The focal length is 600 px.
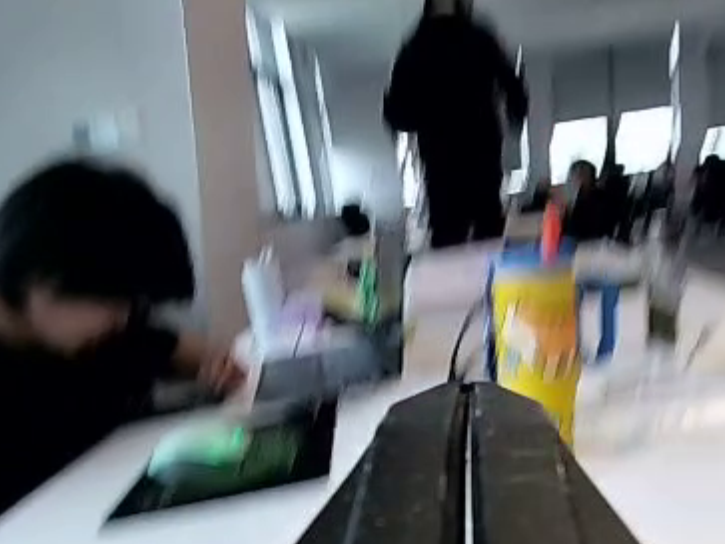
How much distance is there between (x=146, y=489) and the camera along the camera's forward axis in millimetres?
682

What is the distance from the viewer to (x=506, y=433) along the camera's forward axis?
0.239ft

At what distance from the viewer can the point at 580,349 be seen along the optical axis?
0.58 m

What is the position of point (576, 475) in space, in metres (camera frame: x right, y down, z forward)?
(0.024, 0.023, 0.063)

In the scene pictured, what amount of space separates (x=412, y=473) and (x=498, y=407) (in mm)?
19

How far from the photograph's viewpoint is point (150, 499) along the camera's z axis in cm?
65.5

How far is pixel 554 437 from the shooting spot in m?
0.07

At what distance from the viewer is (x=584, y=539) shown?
0.180ft

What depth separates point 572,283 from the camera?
56.0cm

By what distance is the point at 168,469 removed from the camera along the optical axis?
73.3 cm

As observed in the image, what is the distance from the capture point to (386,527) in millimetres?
60

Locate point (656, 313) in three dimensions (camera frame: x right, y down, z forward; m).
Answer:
(0.451, 0.059, 0.878)

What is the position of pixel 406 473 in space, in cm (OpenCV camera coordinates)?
(0.5, 2.3, 6.7)

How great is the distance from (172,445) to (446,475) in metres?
0.75
